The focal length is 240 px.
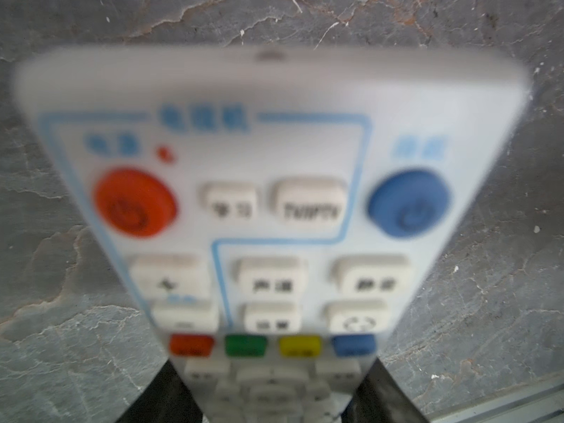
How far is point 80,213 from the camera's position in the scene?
0.124m

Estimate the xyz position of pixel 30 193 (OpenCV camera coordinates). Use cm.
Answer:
(-12.9, -0.9, 11.6)

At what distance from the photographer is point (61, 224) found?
0.122m

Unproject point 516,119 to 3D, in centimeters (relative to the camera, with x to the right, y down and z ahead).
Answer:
(19.9, -7.3, 20.5)

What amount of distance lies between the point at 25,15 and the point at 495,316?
1.270 ft

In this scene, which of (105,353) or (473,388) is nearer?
(105,353)

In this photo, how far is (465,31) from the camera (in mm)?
177

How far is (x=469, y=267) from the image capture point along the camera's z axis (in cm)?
21.2

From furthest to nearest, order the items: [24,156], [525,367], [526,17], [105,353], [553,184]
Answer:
[525,367]
[553,184]
[526,17]
[105,353]
[24,156]

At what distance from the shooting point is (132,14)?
117 millimetres

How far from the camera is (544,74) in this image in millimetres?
208

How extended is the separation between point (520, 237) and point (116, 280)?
1.071 feet

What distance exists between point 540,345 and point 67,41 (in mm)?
448

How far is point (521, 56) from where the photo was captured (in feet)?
0.647

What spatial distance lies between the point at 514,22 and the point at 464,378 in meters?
0.287

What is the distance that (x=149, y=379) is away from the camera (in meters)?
0.147

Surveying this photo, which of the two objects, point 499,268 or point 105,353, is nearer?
point 105,353

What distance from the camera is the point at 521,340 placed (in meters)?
0.247

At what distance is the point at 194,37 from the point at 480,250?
26.7cm

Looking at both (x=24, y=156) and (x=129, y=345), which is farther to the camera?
(x=129, y=345)

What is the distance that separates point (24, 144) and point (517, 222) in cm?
36.0

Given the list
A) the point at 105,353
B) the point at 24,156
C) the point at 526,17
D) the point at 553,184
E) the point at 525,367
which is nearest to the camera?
the point at 24,156

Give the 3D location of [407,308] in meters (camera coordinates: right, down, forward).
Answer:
(0.100, 0.073, 0.198)
